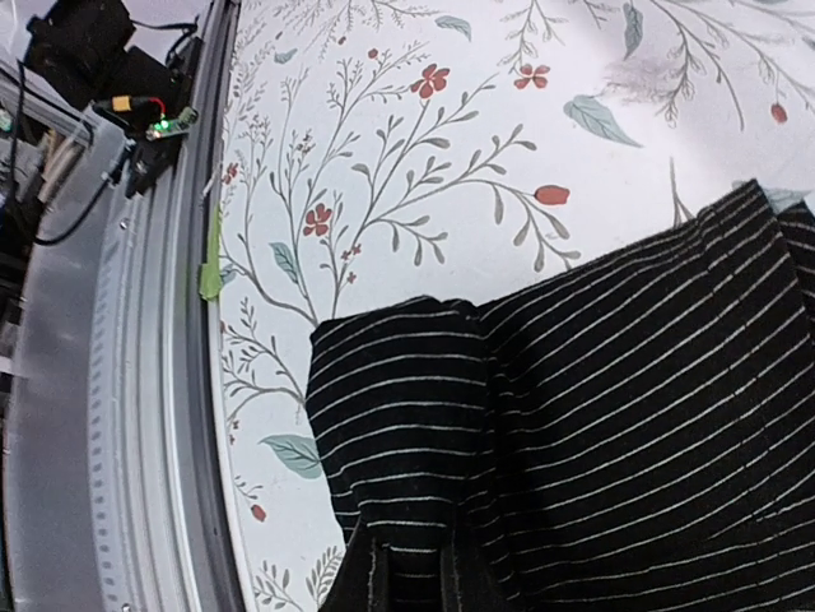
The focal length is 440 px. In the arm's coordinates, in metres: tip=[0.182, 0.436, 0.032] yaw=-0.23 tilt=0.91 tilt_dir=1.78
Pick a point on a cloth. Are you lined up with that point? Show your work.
Cloth: pixel (604, 426)
Spot straight below the gripper: (415, 525)
Offset right in the image ≈ 0.043 m
Offset up in the image ≈ 0.021 m
Image right, in the arm's axes = (cos(yaw), sin(yaw)) = (cos(-0.23), sin(-0.23)) = (0.974, -0.228)
Image up, in the arm's axes = (-sin(yaw), cos(yaw)) = (0.228, 0.974)
Move = offset right · image right + offset up · image up = 0.043 · (0.974, -0.228) + 0.021 · (0.228, 0.974) = (0.047, 0.011) m
Target = tip + move = (0.182, 0.436) + (0.047, 0.011) = (0.229, 0.447) m
Length of the move = √(0.047² + 0.011²) = 0.048 m
Lined up (within 0.02 m)? 0.048 ≥ 0.02, so no
